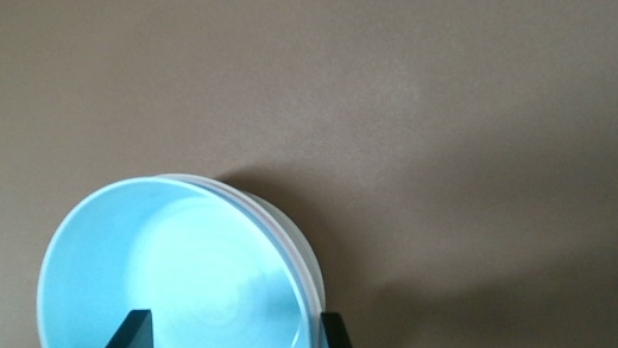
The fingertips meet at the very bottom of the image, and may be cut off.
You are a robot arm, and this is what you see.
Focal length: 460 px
- Does the end effector have to travel left to line up with the blue bowl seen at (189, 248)?
A) No
B) Yes
- B
- From the wrist camera's point of view, how high or low is the blue bowl relative to the gripper's aim?
- 1.5 centimetres up
- Would the hand remain short of the blue bowl following a 10 centimetres forward move along its axis?
A) No
B) Yes
- A
